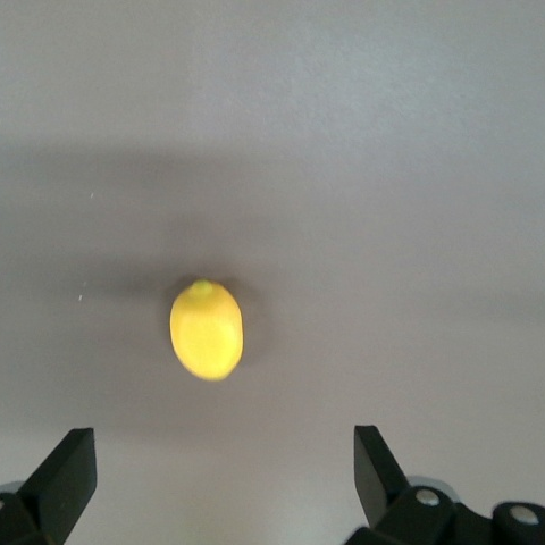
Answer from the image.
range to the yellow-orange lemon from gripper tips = 19.8 centimeters
